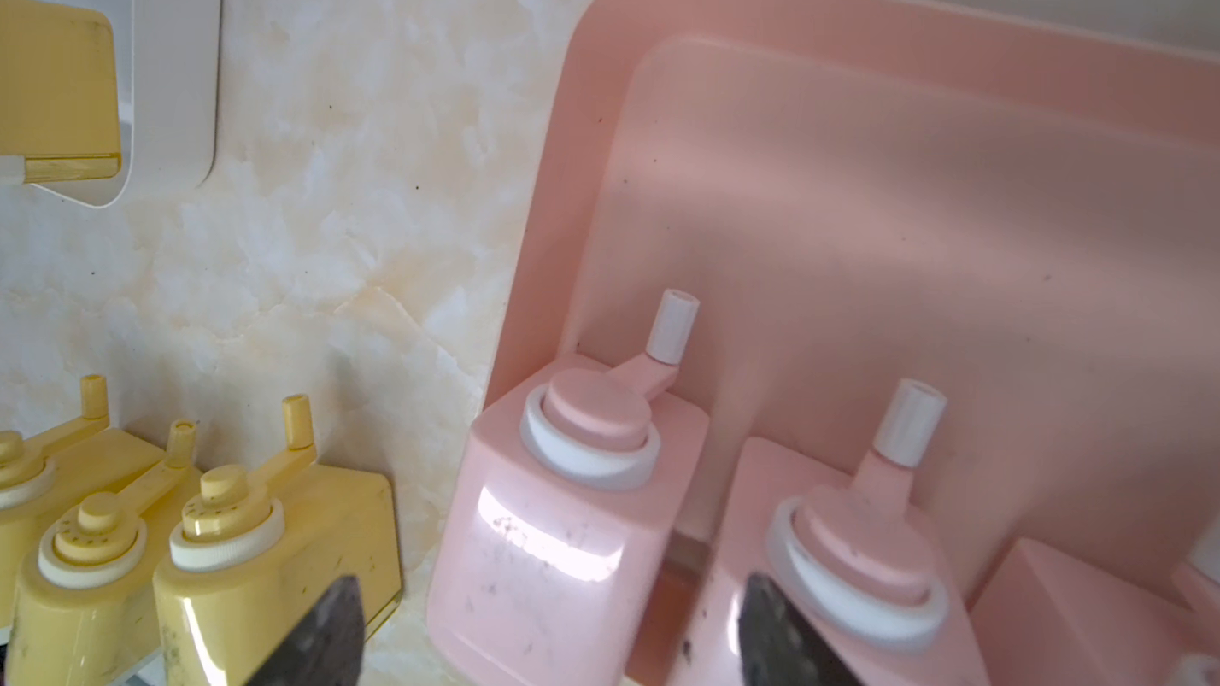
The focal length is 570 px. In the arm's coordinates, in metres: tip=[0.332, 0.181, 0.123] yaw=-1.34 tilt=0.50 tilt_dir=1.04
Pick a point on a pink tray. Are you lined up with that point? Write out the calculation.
Pink tray: at (1067, 224)
Going straight down, the gripper lands at: (610, 521)
Error right in the image ≈ 0.100 m
Error up in the image ≈ 0.060 m
Image right, in the arm's axes = (cos(yaw), sin(yaw)) = (cos(-1.34), sin(-1.34)) = (0.229, -0.973)
Image up, in the arm's axes = (-sin(yaw), cos(yaw)) = (0.973, 0.229)
Move = error right × image right + error up × image up = 0.100 × (0.229, -0.973) + 0.060 × (0.973, 0.229) = (0.081, -0.084) m
Target = tip + move = (0.332, 0.181) + (0.081, -0.084) = (0.413, 0.097) m
Length of the move = √(0.081² + (-0.084)²) = 0.117 m
Lined up (within 0.02 m)? 0.117 ≥ 0.02, so no
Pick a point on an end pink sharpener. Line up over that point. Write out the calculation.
End pink sharpener: at (583, 448)
Going straight down, the gripper lands at: (610, 521)
Error right in the image ≈ -0.008 m
Error up in the image ≈ 0.012 m
Image right, in the arm's axes = (cos(yaw), sin(yaw)) = (cos(-1.34), sin(-1.34)) = (0.229, -0.973)
Image up, in the arm's axes = (-sin(yaw), cos(yaw)) = (0.973, 0.229)
Move = error right × image right + error up × image up = -0.008 × (0.229, -0.973) + 0.012 × (0.973, 0.229) = (0.010, 0.011) m
Target = tip + move = (0.332, 0.181) + (0.010, 0.011) = (0.342, 0.192) m
Length of the move = √(0.010² + 0.011²) = 0.015 m
Lined up before the move (within 0.02 m)? 0.015 < 0.02, so yes
